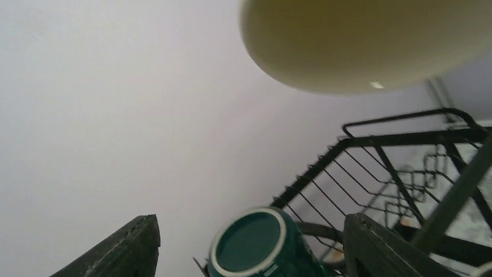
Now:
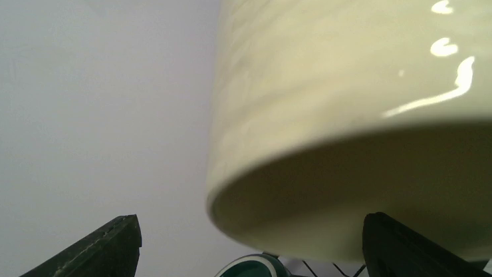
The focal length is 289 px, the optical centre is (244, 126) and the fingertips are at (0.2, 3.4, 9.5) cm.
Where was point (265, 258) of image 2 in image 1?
[274, 209]
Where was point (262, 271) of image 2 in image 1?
[271, 222]
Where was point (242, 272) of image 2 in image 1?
[250, 223]
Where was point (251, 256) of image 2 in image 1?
[260, 208]
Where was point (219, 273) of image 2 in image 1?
[226, 226]
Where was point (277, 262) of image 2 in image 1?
[286, 212]
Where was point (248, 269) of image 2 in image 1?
[257, 219]
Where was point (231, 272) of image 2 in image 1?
[238, 223]
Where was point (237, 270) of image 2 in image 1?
[245, 221]
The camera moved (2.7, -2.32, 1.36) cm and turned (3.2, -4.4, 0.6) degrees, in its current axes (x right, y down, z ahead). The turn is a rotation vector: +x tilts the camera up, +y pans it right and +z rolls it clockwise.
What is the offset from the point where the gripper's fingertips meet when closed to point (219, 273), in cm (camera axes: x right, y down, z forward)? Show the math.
In image 1: (226, 226)
Lens distortion: small
With the camera's turn undone = (226, 226) rotated by (-3.2, 4.4, -0.6) degrees = (249, 244)
Parallax in x = 249 - 219 = 30 px
Pixels from centre = 249 - 244 = 5 px
Depth = (focal length * move right - pixels from centre * move ahead) / parallax = (289 * 2.7 - 5 * 1.36) / 30 = (780.3 - 6.8) / 30 = 773.5 / 30 = 25.8 cm
Right of the camera = (x - centre x) * depth / focal length = (219 - 244) * 25.8 / 289 = -2.2 cm
Down from the camera = (y - centre y) * depth / focal length = (273 - 126) * 25.8 / 289 = 13.1 cm
From the fingertips = (right, down, depth) - fingertips = (-2.2, 13.1, 25.8) - (0.2, 3.4, 9.5) = (-2.4, 9.7, 16.3) cm
If I closed now, would that point be between the fingertips? no
